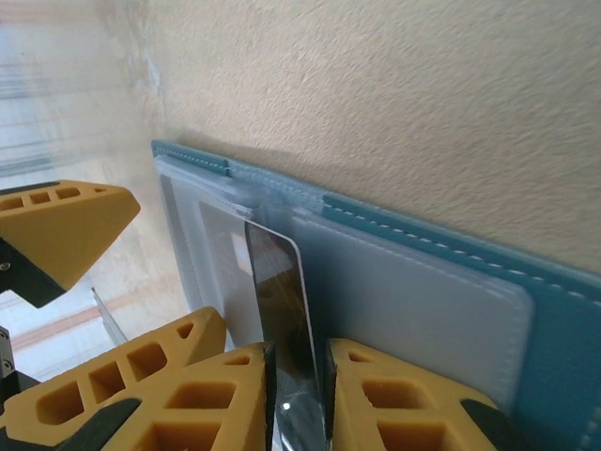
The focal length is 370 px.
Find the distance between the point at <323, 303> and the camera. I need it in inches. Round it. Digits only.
4
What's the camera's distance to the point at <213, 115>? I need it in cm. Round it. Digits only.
12
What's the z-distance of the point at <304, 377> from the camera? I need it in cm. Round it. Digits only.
11
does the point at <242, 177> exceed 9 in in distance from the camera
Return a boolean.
false
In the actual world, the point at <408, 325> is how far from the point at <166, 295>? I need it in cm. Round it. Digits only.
21
